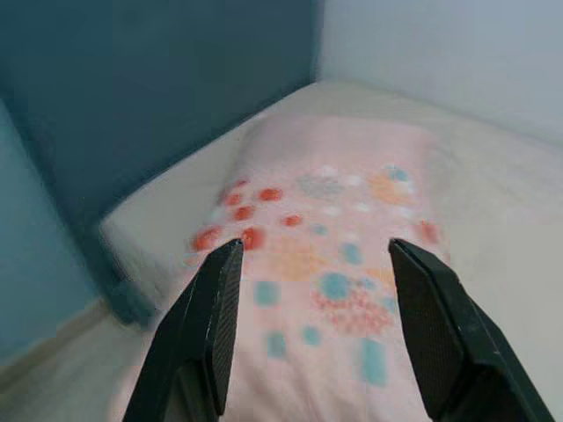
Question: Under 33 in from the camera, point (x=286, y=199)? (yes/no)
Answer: Yes

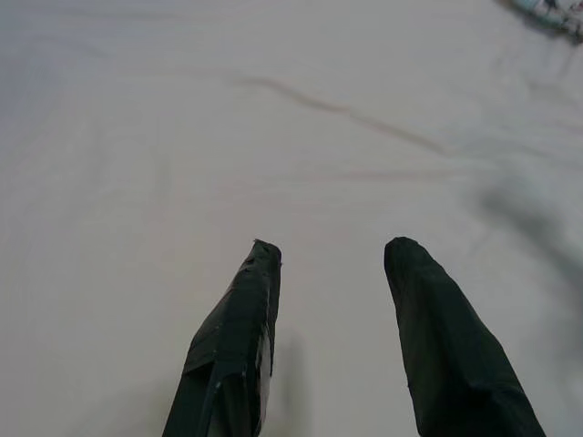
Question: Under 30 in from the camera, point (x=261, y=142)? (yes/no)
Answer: Yes

